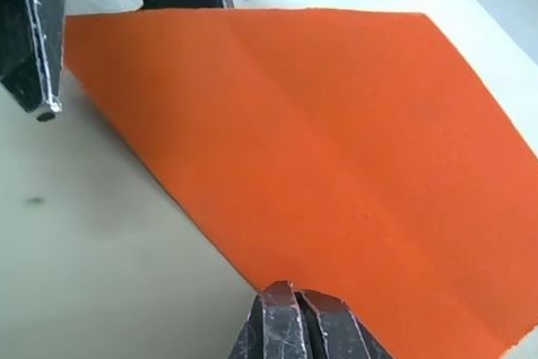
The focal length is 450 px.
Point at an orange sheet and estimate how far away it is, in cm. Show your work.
Location: (335, 147)
Endpoints: (212, 10), (511, 345)
Span in the image = sqrt((511 - 212)^2 + (345 - 10)^2) = 449 px
Actual span: about 12.5 cm
Distance from the camera = focal length * actual span / span in the image = 450 * 12.5 / 449 = 12.5 cm
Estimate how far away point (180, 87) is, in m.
0.12
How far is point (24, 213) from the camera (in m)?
0.10
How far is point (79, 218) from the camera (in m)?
0.10
